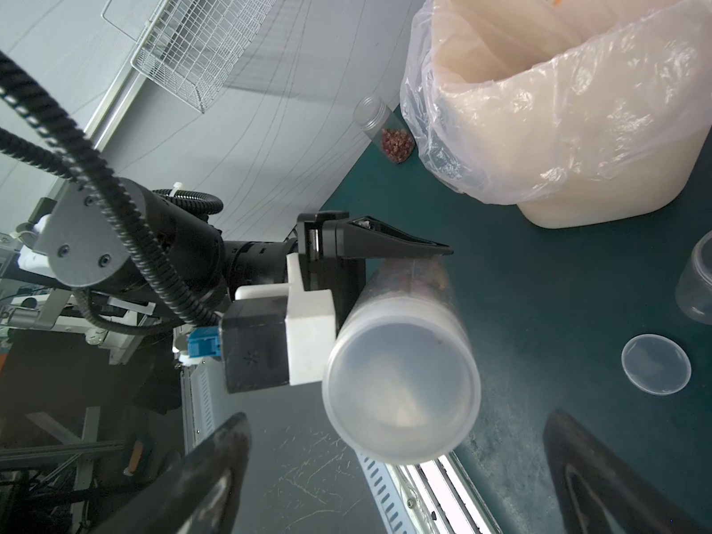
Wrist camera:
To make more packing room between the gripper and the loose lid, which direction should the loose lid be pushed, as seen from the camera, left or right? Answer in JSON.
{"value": "right"}
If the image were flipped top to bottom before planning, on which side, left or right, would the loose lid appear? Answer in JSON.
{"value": "right"}
